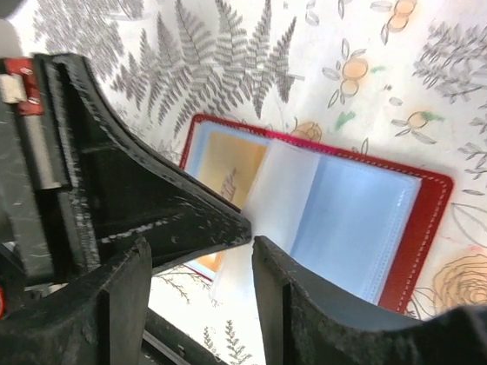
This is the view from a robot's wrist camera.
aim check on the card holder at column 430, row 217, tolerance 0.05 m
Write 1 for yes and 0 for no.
0
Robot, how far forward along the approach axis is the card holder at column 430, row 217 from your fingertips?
0.028 m.
